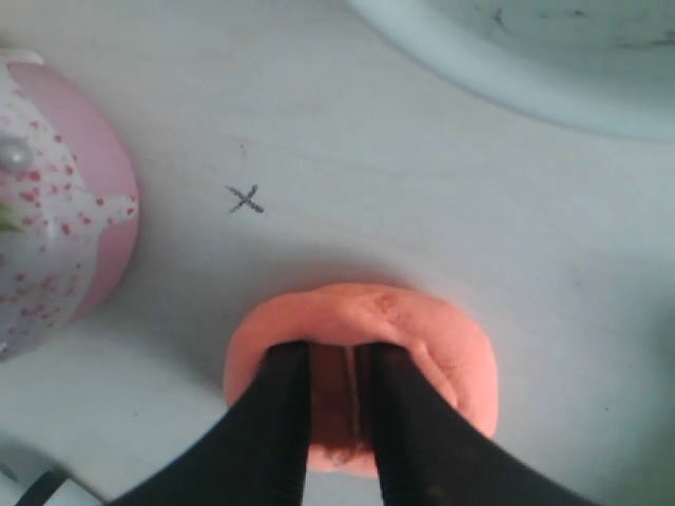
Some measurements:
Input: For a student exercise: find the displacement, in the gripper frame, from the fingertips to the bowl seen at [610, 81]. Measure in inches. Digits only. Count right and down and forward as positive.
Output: (1.4, -2.7, -1.1)
